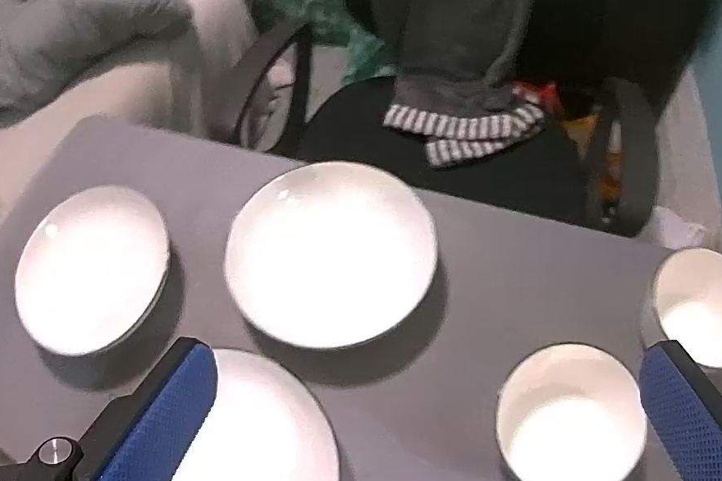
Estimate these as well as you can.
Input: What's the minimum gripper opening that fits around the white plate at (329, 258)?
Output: 0.172 m.
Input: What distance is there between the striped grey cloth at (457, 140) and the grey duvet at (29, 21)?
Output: 0.948 m.
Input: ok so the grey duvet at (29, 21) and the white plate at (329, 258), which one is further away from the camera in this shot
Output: The grey duvet.
